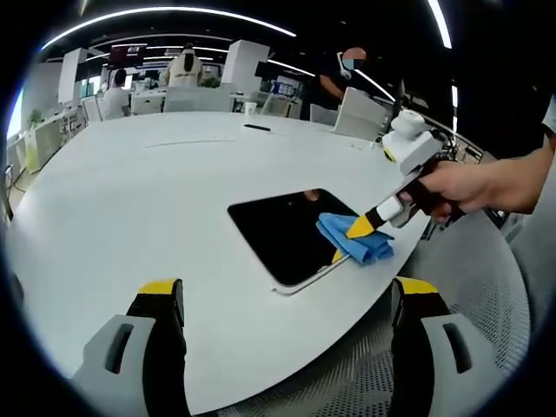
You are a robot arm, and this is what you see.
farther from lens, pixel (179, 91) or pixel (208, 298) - Pixel (179, 91)
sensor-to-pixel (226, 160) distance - 451 mm
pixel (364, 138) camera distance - 1490 mm
